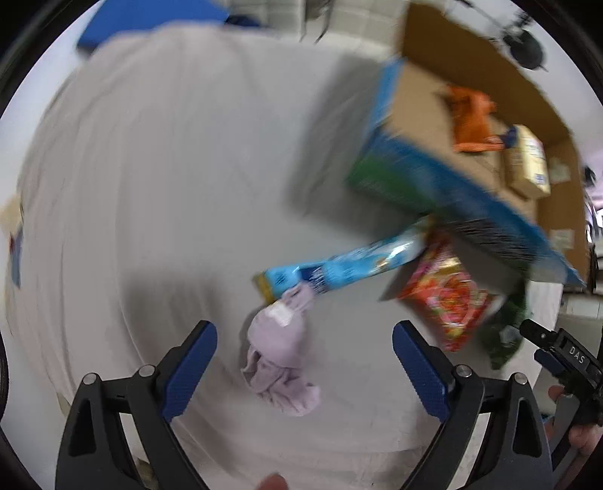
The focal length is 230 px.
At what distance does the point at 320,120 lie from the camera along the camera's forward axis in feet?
0.643

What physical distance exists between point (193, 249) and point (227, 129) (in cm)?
11.8

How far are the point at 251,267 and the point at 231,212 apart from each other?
0.162ft

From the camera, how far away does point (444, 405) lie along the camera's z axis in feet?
0.180

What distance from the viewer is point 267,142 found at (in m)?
0.191

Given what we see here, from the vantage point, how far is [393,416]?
0.607 ft

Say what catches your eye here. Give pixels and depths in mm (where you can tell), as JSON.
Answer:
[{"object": "blue tube-shaped packet", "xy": [351, 264], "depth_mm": 176}, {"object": "pale tablecloth", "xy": [150, 181], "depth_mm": 182}, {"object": "lilac cloth", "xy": [280, 356]}]

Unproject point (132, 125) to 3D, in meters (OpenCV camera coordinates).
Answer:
(-0.199, -0.152, 0.181)

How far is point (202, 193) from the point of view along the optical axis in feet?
0.607

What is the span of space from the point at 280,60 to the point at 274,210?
19.1cm

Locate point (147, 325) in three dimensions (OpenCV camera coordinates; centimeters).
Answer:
(-14.7, 6.5, 17.4)

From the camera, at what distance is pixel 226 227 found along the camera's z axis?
0.607 ft

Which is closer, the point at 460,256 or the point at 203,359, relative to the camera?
the point at 203,359

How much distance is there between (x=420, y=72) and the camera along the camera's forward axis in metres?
0.202

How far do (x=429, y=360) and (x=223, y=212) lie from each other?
0.180 meters

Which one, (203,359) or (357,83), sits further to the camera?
(357,83)

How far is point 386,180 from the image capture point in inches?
6.66

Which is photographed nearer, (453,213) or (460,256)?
(453,213)
